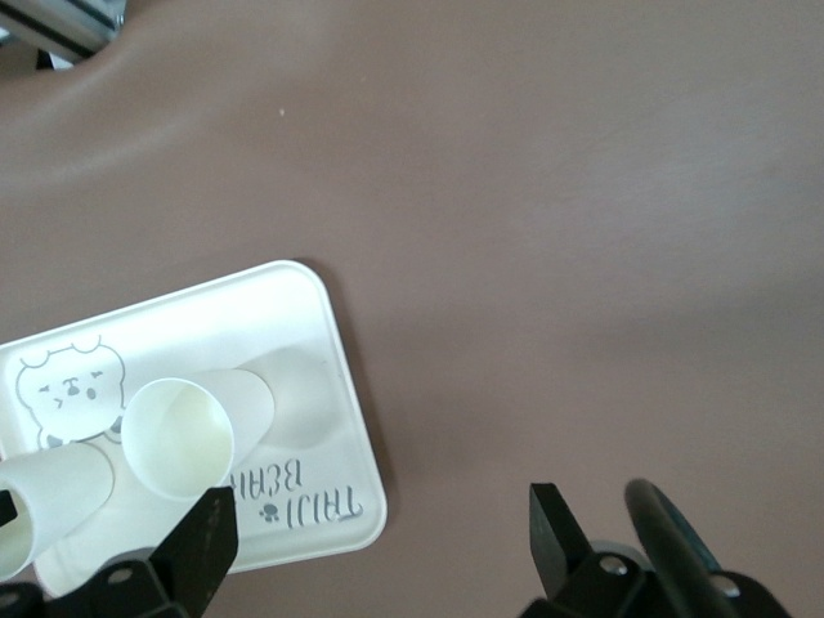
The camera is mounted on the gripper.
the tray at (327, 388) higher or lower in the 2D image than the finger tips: higher
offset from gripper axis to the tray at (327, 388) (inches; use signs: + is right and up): -2.1, -0.9
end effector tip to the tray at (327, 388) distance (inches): 8.4
